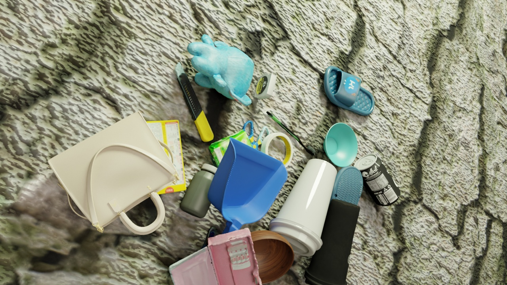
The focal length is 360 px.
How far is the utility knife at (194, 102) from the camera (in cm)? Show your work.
Opposite edges: (176, 65), (209, 141)
Actual size across the line of sight ≈ 18.5 cm
Size in pixels = √((209 - 176)² + (141 - 65)²) = 83 px
Distance = focal length × actual size / size in pixels = 360 × 18.5 / 83 = 80.2 cm
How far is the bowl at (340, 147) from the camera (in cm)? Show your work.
Opposite edges: (340, 122), (340, 167)
Actual size across the line of sight ≈ 12.4 cm
Size in pixels = 167 - 122 = 45 px
Distance = focal length × actual size / size in pixels = 360 × 12.4 / 45 = 99.2 cm
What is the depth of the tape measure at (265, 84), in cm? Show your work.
Opposite edges: (269, 73), (261, 99)
Actual size across the line of sight ≈ 6.6 cm
Size in pixels = √((269 - 261)² + (99 - 73)²) = 27 px
Distance = focal length × actual size / size in pixels = 360 × 6.6 / 27 = 88.0 cm
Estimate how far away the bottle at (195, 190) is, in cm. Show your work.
Opposite edges: (212, 165), (190, 214)
Actual size across the line of sight ≈ 11.6 cm
Size in pixels = √((212 - 190)² + (214 - 165)²) = 54 px
Distance = focal length × actual size / size in pixels = 360 × 11.6 / 54 = 77.3 cm
